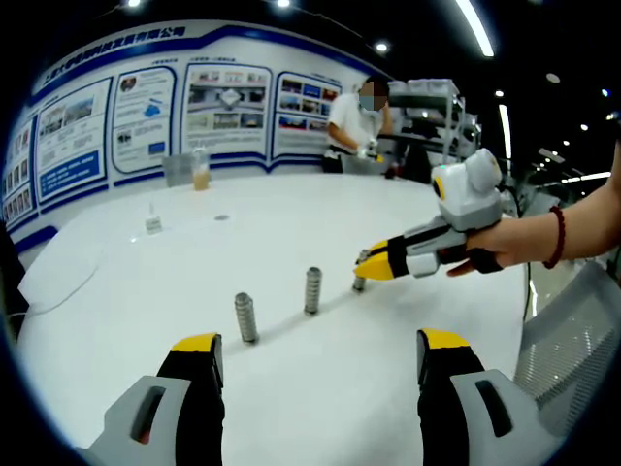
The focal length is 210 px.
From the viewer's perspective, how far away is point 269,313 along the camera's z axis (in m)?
0.215

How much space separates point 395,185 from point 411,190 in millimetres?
124

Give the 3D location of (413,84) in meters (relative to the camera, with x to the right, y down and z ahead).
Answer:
(1.202, -1.870, 1.779)

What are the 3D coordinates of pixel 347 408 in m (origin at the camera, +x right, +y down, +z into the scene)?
(0.026, 0.134, 0.120)

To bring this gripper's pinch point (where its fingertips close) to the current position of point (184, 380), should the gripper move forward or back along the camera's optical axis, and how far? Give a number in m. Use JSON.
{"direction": "back", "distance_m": 0.060}

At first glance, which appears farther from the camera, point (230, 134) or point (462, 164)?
point (230, 134)

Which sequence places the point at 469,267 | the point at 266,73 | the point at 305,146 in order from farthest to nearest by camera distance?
the point at 305,146 → the point at 266,73 → the point at 469,267

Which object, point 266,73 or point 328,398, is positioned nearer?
point 328,398

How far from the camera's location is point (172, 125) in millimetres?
1404

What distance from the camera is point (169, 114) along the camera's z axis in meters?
1.326

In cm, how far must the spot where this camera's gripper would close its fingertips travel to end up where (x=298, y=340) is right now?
8.4

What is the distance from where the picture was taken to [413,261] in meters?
0.187

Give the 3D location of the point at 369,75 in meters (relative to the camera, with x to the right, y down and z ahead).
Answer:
(0.848, -2.565, 2.411)

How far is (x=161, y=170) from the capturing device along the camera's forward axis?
1536 mm

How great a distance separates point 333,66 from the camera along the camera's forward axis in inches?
80.64

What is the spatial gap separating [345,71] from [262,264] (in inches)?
121.54

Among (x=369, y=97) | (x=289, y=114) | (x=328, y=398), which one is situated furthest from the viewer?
(x=289, y=114)

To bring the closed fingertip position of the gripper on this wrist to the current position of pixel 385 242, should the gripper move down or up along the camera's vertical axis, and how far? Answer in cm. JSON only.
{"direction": "up", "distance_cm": 5.3}

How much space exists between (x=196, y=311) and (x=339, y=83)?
3.025 metres

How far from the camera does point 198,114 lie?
4.965ft

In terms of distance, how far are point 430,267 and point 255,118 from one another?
2294 millimetres

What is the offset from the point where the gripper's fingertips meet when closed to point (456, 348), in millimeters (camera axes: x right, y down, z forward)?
(66, -4, -43)

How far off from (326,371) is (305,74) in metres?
2.757

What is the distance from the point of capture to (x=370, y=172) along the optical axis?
1597 millimetres

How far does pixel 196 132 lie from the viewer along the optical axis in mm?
1594

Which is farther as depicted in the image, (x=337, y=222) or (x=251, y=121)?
(x=251, y=121)

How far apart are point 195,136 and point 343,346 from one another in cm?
218.2
